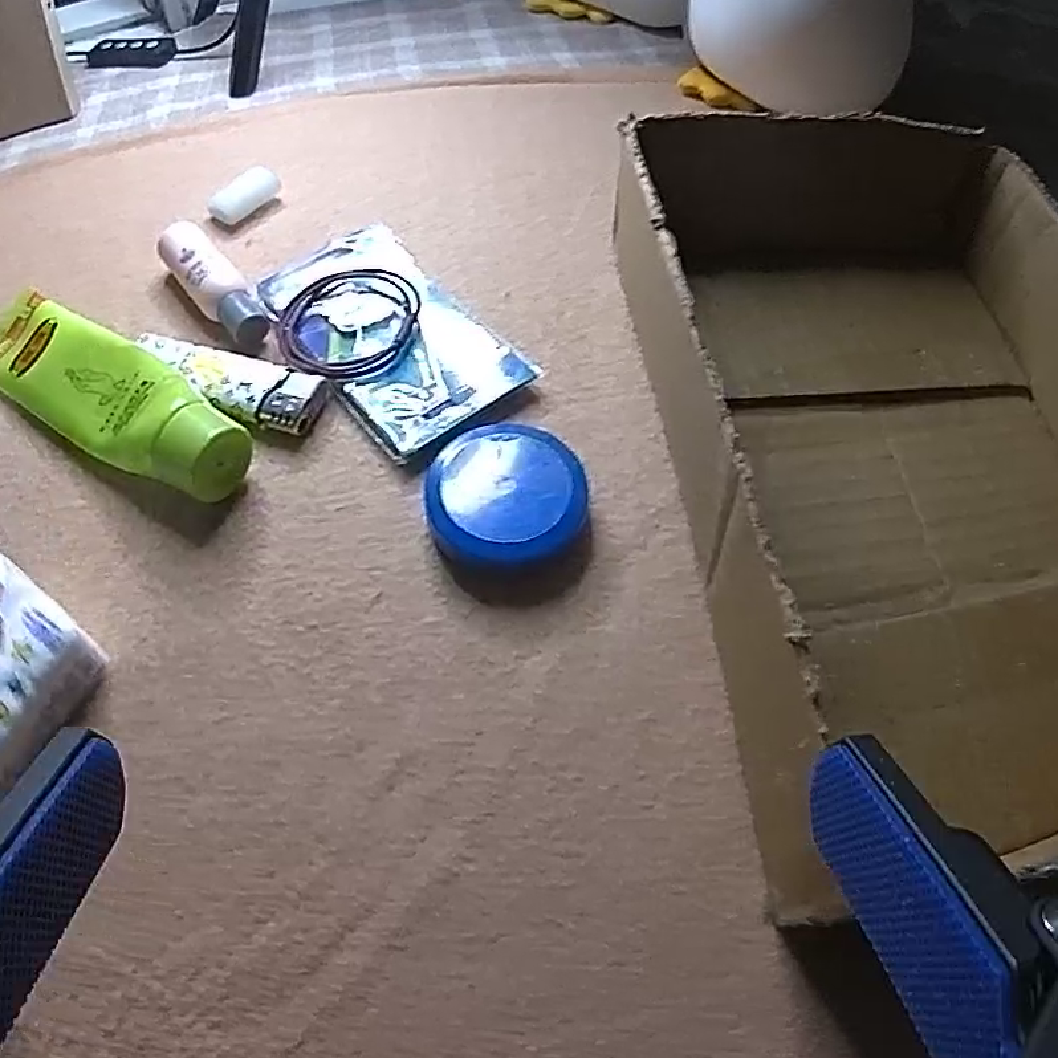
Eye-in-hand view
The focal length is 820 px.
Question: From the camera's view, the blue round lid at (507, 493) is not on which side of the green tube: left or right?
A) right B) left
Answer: B

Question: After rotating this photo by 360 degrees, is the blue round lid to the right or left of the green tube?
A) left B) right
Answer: B

